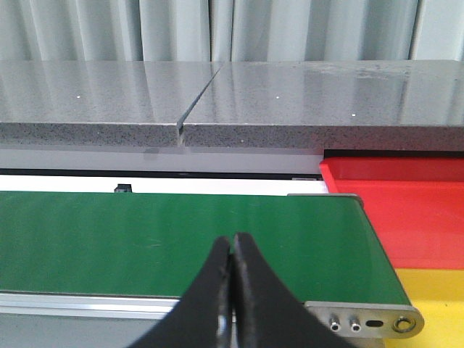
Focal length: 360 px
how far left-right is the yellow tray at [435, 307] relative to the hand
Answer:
18.8 centimetres to the right, roughly.
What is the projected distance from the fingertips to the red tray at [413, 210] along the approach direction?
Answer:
Something like 33.9 centimetres.
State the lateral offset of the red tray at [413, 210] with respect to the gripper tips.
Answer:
I'd say 24.3 centimetres to the right.
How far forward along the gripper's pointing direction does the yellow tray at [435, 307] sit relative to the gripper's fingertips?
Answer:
17.1 centimetres forward.
